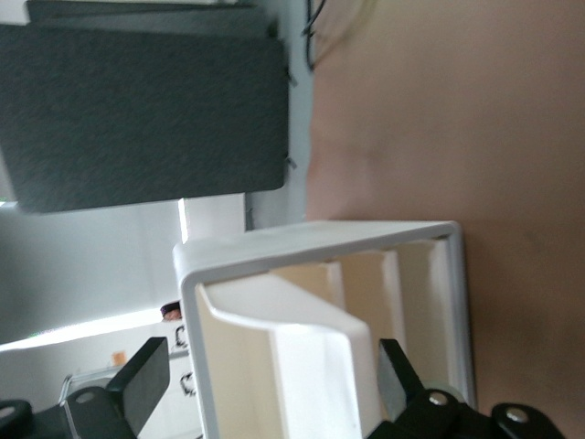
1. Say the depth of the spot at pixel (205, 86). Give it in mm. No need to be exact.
2535
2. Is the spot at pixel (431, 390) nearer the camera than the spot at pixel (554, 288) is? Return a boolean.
true
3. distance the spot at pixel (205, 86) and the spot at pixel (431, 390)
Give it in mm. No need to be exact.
2725
